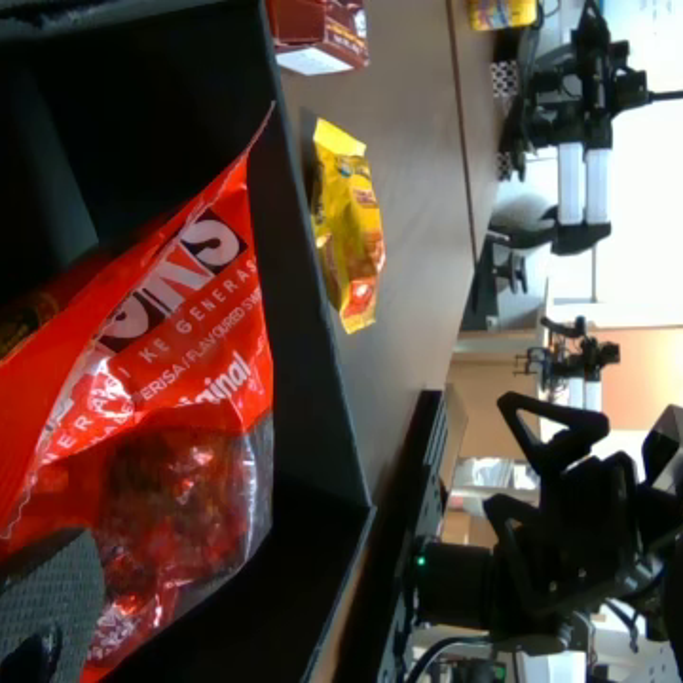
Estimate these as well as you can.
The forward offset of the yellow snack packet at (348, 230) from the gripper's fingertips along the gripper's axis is 28.6 cm.
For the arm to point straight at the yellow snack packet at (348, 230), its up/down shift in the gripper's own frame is 2.9 cm down.
